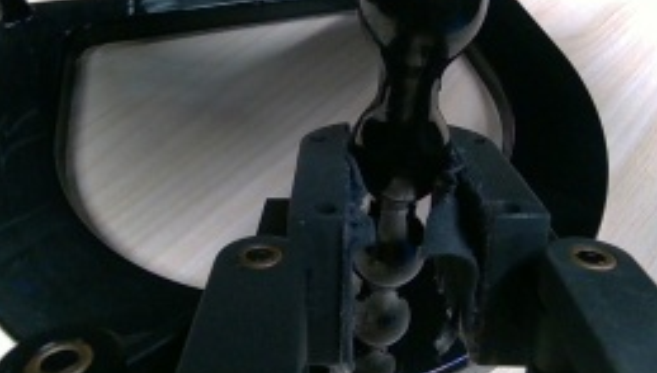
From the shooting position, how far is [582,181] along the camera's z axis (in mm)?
209

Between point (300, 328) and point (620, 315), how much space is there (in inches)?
1.40

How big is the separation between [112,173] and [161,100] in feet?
0.150

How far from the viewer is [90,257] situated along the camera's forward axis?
193mm

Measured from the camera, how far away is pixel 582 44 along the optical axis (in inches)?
11.17

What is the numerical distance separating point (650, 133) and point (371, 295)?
0.198 m

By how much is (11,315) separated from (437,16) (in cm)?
16.7

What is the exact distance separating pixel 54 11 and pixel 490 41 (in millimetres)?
225

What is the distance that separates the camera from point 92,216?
0.214 meters

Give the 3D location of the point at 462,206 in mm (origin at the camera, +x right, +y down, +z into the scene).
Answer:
(22, 3, 88)

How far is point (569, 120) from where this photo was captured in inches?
9.02

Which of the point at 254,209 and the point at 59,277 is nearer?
the point at 59,277

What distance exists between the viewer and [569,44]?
284mm

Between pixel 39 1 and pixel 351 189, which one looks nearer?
pixel 351 189

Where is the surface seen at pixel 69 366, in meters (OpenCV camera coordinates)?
(-0.028, 0.019, 0.061)

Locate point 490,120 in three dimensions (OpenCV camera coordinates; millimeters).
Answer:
(73, -30, 244)

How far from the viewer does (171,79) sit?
0.868ft

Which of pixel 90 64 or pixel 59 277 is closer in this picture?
pixel 59 277

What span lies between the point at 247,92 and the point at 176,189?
6.2cm

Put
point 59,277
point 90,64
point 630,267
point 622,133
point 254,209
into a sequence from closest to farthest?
point 630,267
point 59,277
point 254,209
point 622,133
point 90,64

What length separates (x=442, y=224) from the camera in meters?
0.087

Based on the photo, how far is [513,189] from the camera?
84mm

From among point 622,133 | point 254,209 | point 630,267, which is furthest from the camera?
point 622,133
